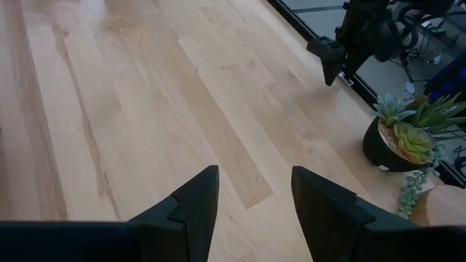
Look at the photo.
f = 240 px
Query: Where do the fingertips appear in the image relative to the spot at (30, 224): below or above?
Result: Above
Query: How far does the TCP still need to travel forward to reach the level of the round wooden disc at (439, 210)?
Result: 0.18 m
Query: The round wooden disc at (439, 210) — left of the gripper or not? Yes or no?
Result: No
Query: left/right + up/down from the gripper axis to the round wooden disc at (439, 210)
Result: Right: 0.28 m; down: 0.17 m
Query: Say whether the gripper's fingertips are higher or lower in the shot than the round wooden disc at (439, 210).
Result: Higher
